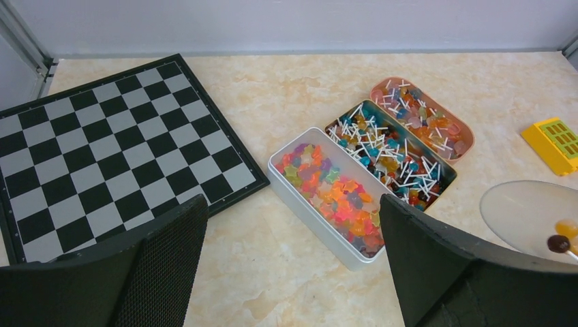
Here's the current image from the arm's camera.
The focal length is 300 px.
Q1. Tell me whether the black-and-white checkerboard at (x=102, y=143) or the white tray at (x=332, y=193) is closer to the end effector's fingertips.
A1. The white tray.

